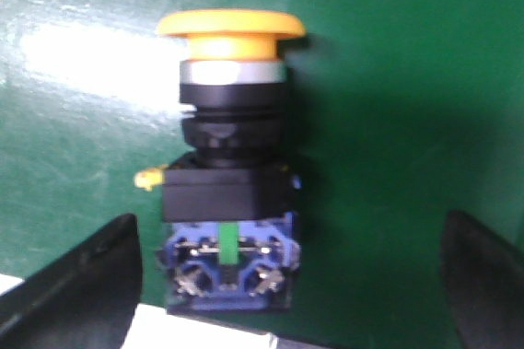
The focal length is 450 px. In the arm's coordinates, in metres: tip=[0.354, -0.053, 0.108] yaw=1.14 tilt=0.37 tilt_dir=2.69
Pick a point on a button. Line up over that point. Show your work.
Button: pixel (228, 163)
Spot straight below the gripper: (303, 248)
Gap right in the image ~ -0.016 m
Gap up in the image ~ 0.023 m
Image right, in the arm's axes = (cos(yaw), sin(yaw)) = (cos(1.14), sin(1.14)) = (0.418, 0.909)
Image up, in the arm's axes = (-sin(yaw), cos(yaw)) = (-0.909, 0.418)
Move = gap right * image right + gap up * image up = -0.016 * (0.418, 0.909) + 0.023 * (-0.909, 0.418) = (-0.028, -0.005) m
Goal = tip + move = (0.354, -0.053) + (-0.028, -0.005) = (0.326, -0.058) m
Distance to move = sqrt((-0.028)**2 + (-0.005)**2) = 0.028 m
Lined up already (within 0.02 m)? 0.028 >= 0.02, so no
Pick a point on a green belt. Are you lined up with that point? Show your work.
Green belt: pixel (414, 98)
Spot straight below the gripper: (303, 248)
Gap right in the image ~ 0.037 m
Gap up in the image ~ 0.039 m
Image right, in the arm's axes = (cos(yaw), sin(yaw)) = (cos(1.14), sin(1.14)) = (0.418, 0.909)
Image up, in the arm's axes = (-sin(yaw), cos(yaw)) = (-0.909, 0.418)
Move = gap right * image right + gap up * image up = 0.037 * (0.418, 0.909) + 0.039 * (-0.909, 0.418) = (-0.020, 0.050) m
Goal = tip + move = (0.354, -0.053) + (-0.020, 0.050) = (0.334, -0.003) m
Distance to move = sqrt((-0.020)**2 + 0.050**2) = 0.054 m
Lined up (within 0.02 m)? 0.054 >= 0.02, so no
